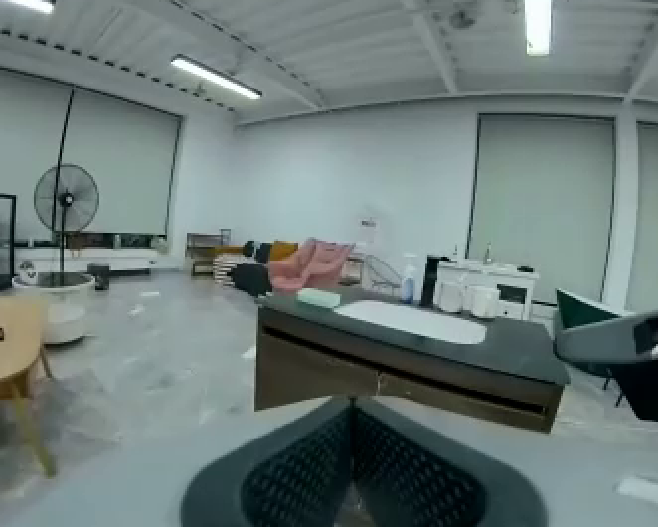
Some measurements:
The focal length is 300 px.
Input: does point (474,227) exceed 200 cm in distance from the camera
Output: Yep
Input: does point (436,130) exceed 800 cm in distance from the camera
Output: Nope
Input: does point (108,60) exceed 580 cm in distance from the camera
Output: Nope
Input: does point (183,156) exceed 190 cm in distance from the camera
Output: Yep
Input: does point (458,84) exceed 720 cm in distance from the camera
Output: Nope
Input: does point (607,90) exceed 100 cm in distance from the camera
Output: Yep
